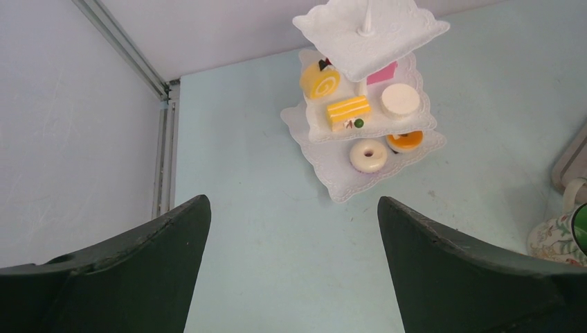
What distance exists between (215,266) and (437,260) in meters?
0.517

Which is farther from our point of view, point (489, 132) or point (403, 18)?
point (489, 132)

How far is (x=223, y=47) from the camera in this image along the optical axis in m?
0.717

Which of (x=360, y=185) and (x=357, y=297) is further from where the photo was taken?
(x=360, y=185)

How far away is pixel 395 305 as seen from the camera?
0.472 meters

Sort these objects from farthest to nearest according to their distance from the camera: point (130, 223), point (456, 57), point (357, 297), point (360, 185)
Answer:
point (456, 57), point (130, 223), point (360, 185), point (357, 297)

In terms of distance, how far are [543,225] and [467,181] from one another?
126 mm

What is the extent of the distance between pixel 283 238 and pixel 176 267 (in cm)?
45.0

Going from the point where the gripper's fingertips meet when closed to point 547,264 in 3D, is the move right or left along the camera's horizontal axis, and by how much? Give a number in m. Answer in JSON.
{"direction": "right", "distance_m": 0.062}

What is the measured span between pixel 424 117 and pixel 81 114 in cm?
57.3

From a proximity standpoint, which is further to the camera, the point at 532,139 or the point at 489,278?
the point at 532,139

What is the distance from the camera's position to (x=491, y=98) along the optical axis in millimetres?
599

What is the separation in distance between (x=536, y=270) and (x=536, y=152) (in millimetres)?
620

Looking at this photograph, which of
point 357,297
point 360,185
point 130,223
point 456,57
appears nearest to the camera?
point 357,297

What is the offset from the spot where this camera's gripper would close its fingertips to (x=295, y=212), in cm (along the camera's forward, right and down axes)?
(41.4, 0.1, 6.8)

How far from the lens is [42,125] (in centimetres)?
43.5

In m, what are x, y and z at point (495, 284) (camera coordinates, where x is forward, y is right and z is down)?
(0.064, 0.043, 0.026)

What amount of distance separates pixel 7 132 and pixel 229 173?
0.341 meters

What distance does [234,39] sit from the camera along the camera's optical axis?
0.700 metres

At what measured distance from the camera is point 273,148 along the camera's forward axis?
63.0 centimetres

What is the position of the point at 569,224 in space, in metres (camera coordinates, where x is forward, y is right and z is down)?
(0.389, 0.361, 0.075)

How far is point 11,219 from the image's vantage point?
1.220ft

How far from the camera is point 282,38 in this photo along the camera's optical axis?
2.355 ft

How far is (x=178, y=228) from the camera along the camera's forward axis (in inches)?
4.27

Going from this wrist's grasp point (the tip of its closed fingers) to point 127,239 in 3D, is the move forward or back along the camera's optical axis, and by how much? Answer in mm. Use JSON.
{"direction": "back", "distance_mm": 60}

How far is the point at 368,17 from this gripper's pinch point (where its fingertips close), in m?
0.313

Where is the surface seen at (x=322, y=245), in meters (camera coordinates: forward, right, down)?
(0.530, 0.047, 0.138)
